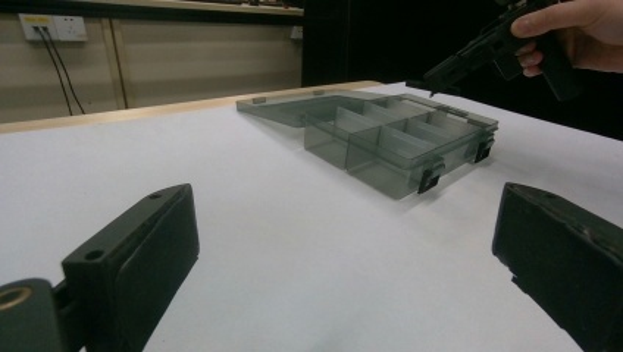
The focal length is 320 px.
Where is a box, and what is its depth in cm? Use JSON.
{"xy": [397, 135], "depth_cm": 31.0}
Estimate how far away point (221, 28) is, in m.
1.493
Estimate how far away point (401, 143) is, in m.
0.308
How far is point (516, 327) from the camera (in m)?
0.176
